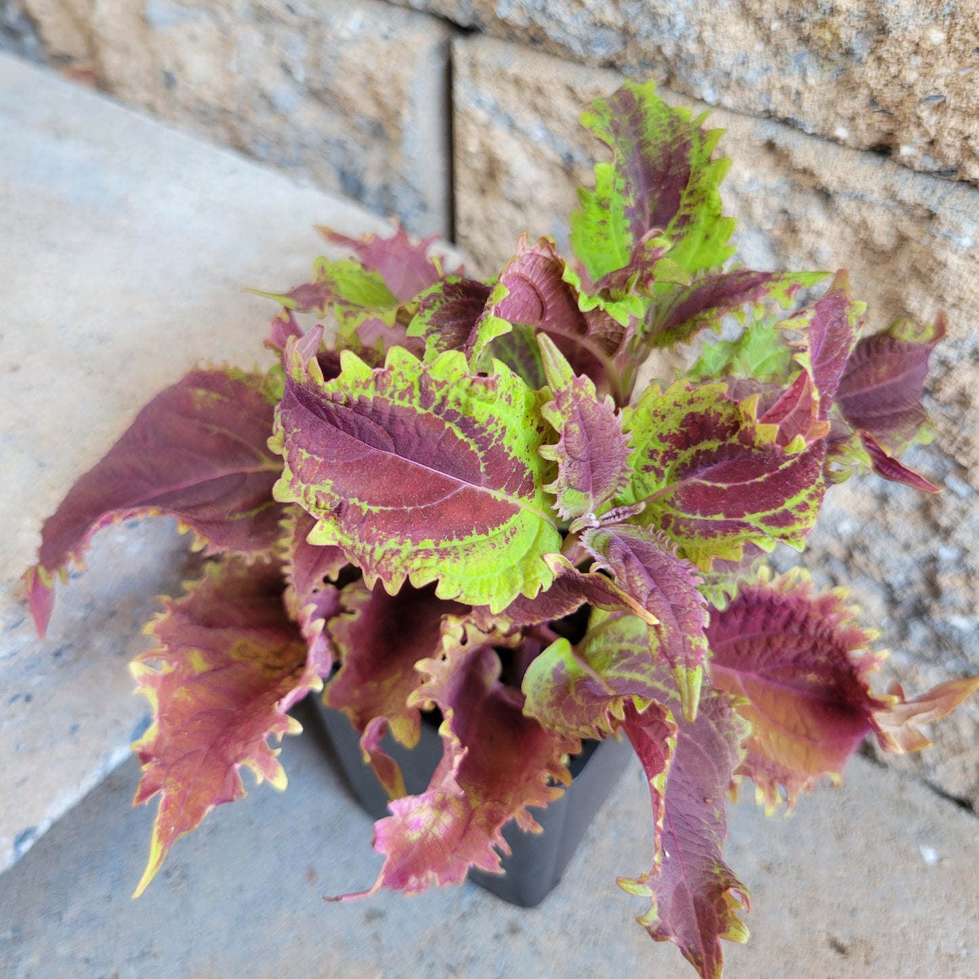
What's the camera depth reading for the purple leaf near column 175, row 475? Measure in mm.
around 423 millimetres

please estimate depth for the spot at column 72, row 375
Measure in mm.
around 521 millimetres

What depth would a depth sensor at the camera report for the spot at column 505, row 484? Measure in mm.
around 371 millimetres

